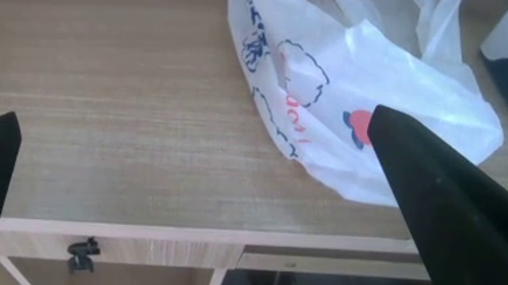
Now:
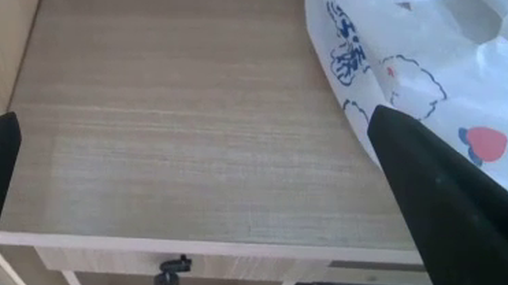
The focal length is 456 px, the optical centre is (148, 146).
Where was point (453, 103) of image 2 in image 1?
[336, 87]
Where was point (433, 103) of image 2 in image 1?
[319, 87]
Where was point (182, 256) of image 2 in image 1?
[90, 239]
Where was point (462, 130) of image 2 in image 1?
[345, 114]
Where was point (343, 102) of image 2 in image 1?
[252, 88]
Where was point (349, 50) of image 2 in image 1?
[258, 37]
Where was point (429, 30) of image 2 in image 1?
[315, 16]
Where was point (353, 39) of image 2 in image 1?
[259, 26]
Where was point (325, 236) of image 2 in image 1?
[222, 218]
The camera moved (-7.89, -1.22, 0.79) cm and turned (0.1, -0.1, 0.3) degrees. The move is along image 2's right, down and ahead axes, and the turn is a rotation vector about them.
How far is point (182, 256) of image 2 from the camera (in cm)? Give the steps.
Same point in image 1: (90, 239)
Lens distortion: small
Without the rotation = (90, 239) rotated by (-0.1, 0.1, -0.3) degrees = (91, 240)
Disparity in x = 91 - 182 = -91 px
Pixels from centre = 91 - 148 = -57 px
Depth = (focal length * move right - pixels from centre * move ahead) / disparity = (456 * (-7.89) - (-57) * 0.79) / (-91) = (-3597.84 - (-45.03)) / (-91) = -3552.81 / (-91) = 39.0 cm
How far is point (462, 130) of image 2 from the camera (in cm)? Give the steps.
Same point in image 1: (345, 114)
Lens distortion: small
Without the rotation = (345, 114) rotated by (-0.1, 0.1, -0.3) degrees = (346, 114)
Disparity in x = 346 - 462 = -116 px
Pixels from centre = 346 - 148 = 198 px
Depth = (focal length * move right - pixels from centre * move ahead) / disparity = (456 * (-7.89) - 198 * 0.79) / (-116) = (-3597.84 - 156.42) / (-116) = -3754.26 / (-116) = 32.4 cm
